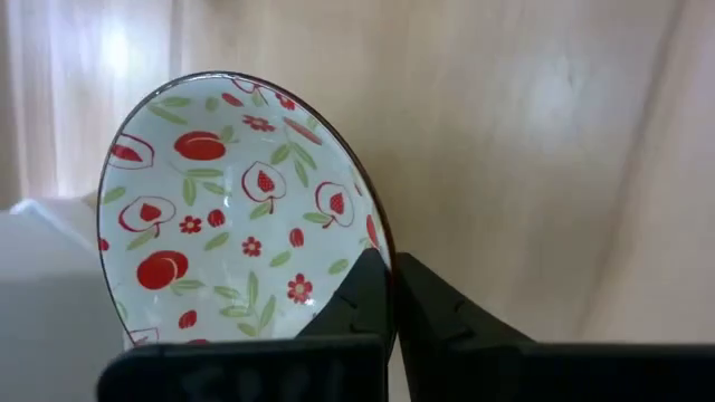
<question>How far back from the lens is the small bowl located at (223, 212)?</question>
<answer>Estimated at 150 mm.</answer>
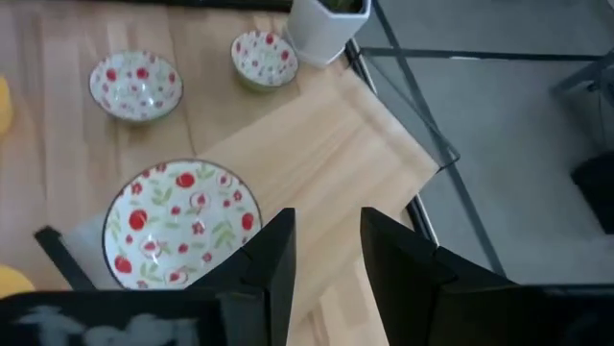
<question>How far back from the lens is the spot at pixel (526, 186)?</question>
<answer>Estimated at 2029 mm.</answer>
